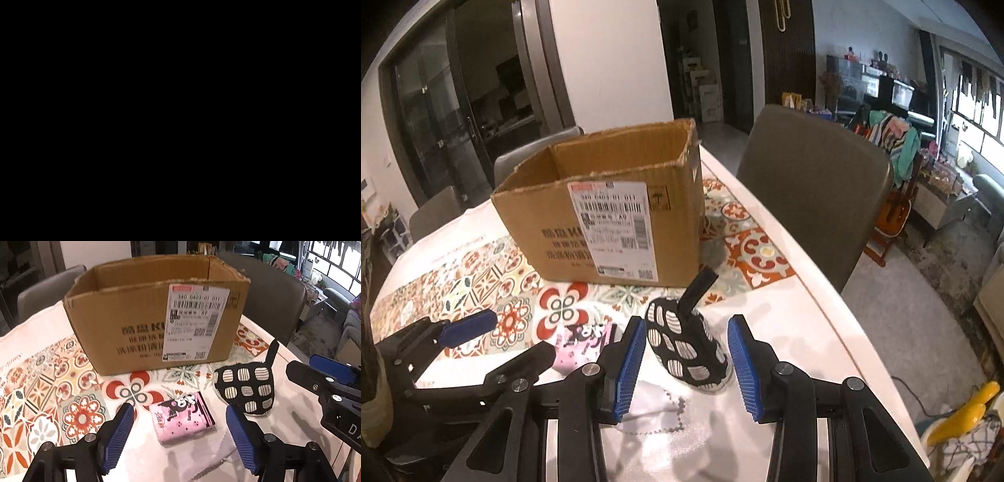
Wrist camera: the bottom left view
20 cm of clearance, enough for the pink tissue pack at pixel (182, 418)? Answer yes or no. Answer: yes
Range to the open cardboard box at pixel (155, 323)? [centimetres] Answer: ~19.5 cm
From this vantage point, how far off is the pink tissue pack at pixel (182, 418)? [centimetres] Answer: ~18.6 cm
